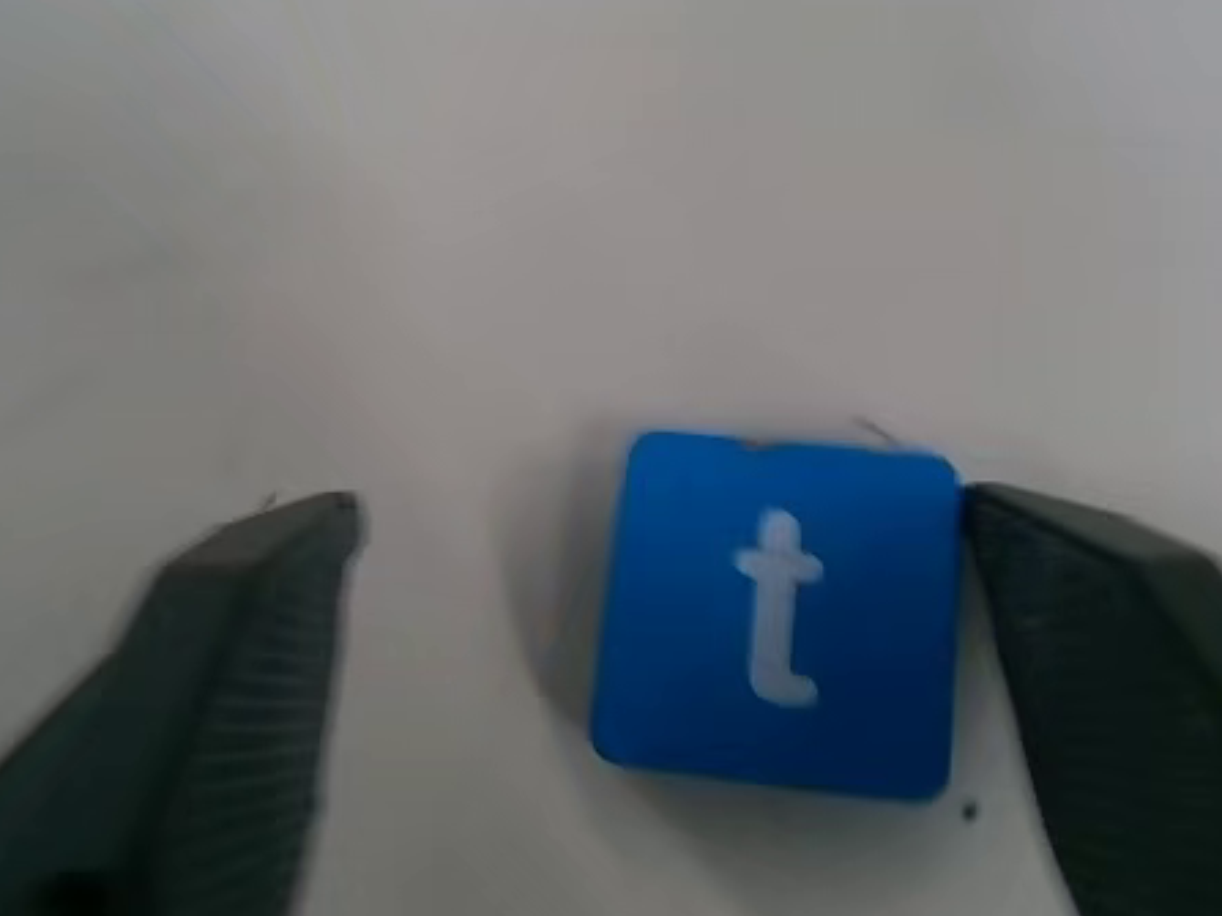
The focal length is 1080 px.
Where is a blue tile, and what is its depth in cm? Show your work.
Position in the image: (780, 572)
Opposite edges: (608, 599), (956, 629)
Span in the image = √((956 - 608)² + (629 - 599)²) = 349 px
Real span ≈ 3.5 cm
Depth = focal length · real span / span in the image = 1080 · 3.5 / 349 = 10.8 cm
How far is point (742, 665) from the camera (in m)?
0.11
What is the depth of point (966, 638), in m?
0.12
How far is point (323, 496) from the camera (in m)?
0.10
